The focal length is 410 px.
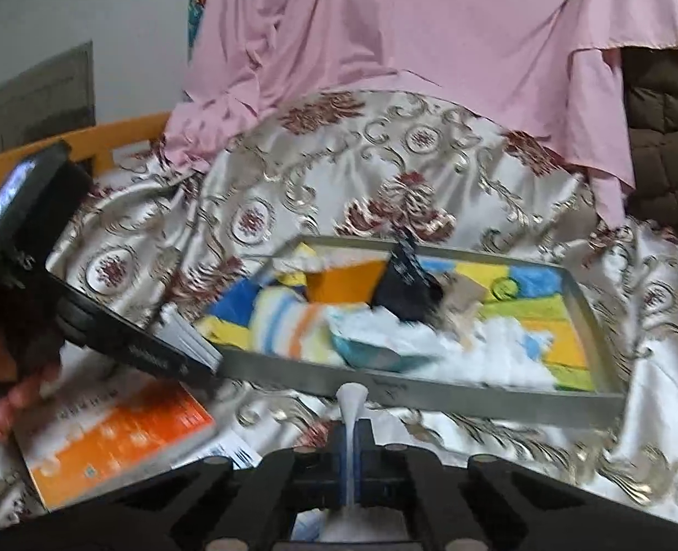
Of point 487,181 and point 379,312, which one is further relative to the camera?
point 487,181

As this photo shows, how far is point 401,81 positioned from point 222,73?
1.887 feet

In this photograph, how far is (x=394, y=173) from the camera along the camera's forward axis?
1.924ft

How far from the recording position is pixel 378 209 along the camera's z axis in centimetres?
57.6

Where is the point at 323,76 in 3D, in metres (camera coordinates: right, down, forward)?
(-0.042, -0.532, 0.995)

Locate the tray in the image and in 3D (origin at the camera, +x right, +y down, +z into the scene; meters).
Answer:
(453,390), at (0.081, 0.080, 0.273)

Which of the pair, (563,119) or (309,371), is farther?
(563,119)

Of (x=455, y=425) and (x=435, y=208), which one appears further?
(x=435, y=208)

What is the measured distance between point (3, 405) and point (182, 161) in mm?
684

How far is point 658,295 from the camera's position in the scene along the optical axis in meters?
0.353

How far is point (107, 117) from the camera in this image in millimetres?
1294

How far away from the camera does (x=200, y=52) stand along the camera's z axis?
1.025 m

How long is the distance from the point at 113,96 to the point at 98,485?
1.513 m

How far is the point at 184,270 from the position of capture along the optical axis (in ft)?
1.499

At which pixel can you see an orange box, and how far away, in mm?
(117,439), 208 mm

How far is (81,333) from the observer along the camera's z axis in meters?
0.181

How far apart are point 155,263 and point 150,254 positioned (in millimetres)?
16

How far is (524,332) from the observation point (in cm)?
31.0

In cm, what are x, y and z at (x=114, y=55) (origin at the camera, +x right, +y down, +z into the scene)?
(-82.1, -84.8, 118.9)
